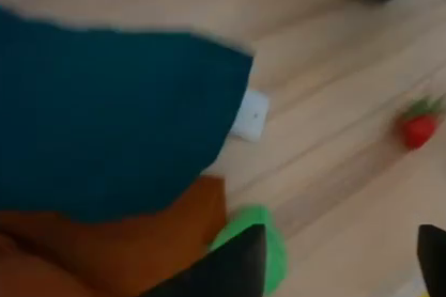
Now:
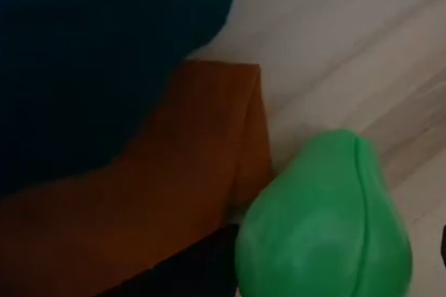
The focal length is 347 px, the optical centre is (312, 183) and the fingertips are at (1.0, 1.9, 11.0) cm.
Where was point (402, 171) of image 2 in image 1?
[289, 234]
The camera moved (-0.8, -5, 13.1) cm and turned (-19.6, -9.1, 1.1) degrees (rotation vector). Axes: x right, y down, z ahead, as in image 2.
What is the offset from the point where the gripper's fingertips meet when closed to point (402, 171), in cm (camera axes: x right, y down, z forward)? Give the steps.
In image 1: (289, 234)
Lens distortion: small
Without the rotation = (289, 234) rotated by (19.6, 9.1, -1.1) degrees = (345, 114)
Disparity in x = 345 - 402 = -57 px
Pixels from centre = 345 - 312 = 33 px
Depth = (focal length * move right - pixels from centre * move ahead) / disparity = (347 * (-0.8) - 33 * 13.1) / (-57) = (-277.6 - 432.3) / (-57) = -709.9 / (-57) = 12.5 cm
Right of the camera = (x - centre x) * depth / focal length = (402 - 312) * 12.5 / 347 = 3.2 cm
Down from the camera = (y - centre y) * depth / focal length = (171 - 183) * 12.5 / 347 = -0.4 cm
Offset = (right, down, depth) - fingertips = (3.2, -0.4, 12.5) - (1.0, 1.9, 11.0) = (2.2, -2.3, 1.5) cm
Between the fingers? no
